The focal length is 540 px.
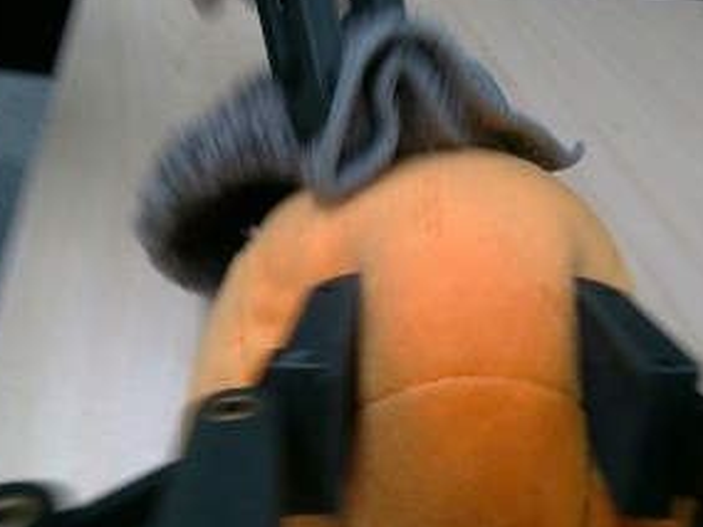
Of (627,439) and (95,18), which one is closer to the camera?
(627,439)

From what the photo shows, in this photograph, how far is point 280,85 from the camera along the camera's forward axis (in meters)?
0.135

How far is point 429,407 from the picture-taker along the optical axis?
75 millimetres

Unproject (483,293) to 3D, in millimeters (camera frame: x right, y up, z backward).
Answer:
(21, -5, -81)

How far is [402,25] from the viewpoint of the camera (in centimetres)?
10.0

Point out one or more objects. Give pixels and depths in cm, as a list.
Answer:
- grey cloth [404,80]: 10.1 cm
- plush [454,241]: 8.5 cm

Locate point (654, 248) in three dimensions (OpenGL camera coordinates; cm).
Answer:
(16.0, 0.8, -26.8)

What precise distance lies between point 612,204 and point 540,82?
13.3cm

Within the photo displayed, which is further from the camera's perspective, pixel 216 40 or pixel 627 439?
pixel 216 40

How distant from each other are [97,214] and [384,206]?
209 millimetres

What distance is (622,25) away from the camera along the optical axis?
0.468 m

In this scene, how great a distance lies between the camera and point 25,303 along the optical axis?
0.226 meters

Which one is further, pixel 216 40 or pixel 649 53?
pixel 649 53

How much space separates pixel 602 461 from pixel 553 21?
476mm

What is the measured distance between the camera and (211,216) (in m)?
0.162

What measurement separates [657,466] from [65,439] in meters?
0.184

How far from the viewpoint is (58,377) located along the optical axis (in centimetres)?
20.3

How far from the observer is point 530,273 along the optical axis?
0.084 metres
